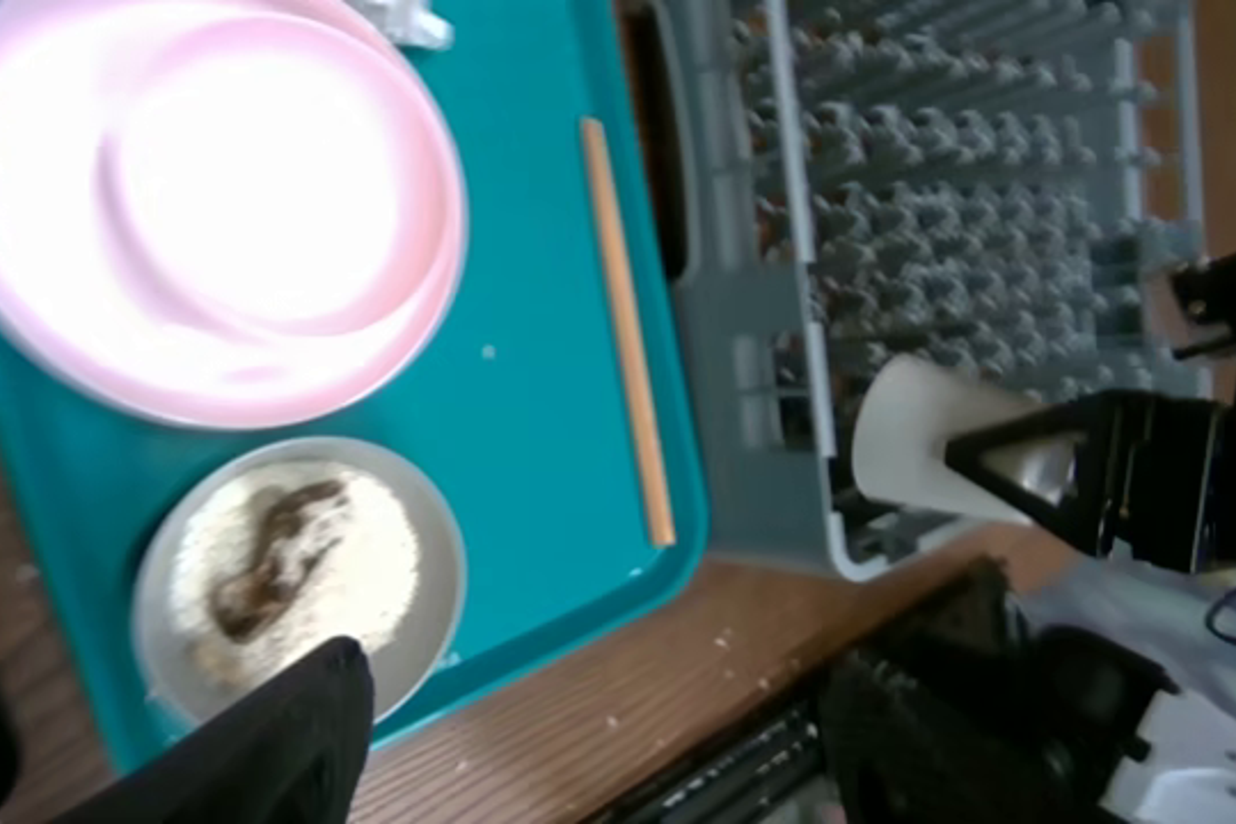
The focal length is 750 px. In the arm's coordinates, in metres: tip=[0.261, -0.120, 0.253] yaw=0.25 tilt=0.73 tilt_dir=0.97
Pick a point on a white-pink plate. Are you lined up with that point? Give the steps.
White-pink plate: at (197, 184)
Spot straight below the gripper: (262, 494)
Offset right in the image ≈ -0.023 m
Offset up in the image ≈ 0.123 m
Image right, in the arm's axes = (cos(yaw), sin(yaw)) = (cos(0.25), sin(0.25)) = (0.969, 0.247)
Image up, in the arm's axes = (-sin(yaw), cos(yaw)) = (-0.247, 0.969)
Move = offset right · image right + offset up · image up = -0.023 · (0.969, 0.247) + 0.123 · (-0.247, 0.969) = (-0.053, 0.114) m
Goal = tip + move = (0.261, -0.120) + (-0.053, 0.114) = (0.208, -0.006) m
Length of the move = √((-0.053)² + 0.114²) = 0.126 m
Lined up (within 0.02 m)? 0.126 ≥ 0.02, so no
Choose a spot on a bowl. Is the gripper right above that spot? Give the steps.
Bowl: at (186, 690)
Spot straight below the gripper: (262, 494)
Offset right in the image ≈ -0.028 m
Offset up in the image ≈ -0.072 m
Image right, in the arm's axes = (cos(yaw), sin(yaw)) = (cos(0.25), sin(0.25)) = (0.969, 0.247)
Image up, in the arm's axes = (-sin(yaw), cos(yaw)) = (-0.247, 0.969)
Move = offset right · image right + offset up · image up = -0.028 · (0.969, 0.247) + (-0.072) · (-0.247, 0.969) = (-0.009, -0.077) m
Goal = tip + move = (0.261, -0.120) + (-0.009, -0.077) = (0.252, -0.197) m
Length of the move = √((-0.009)² + (-0.077)²) = 0.078 m
Lined up (within 0.02 m)? 0.078 ≥ 0.02, so no
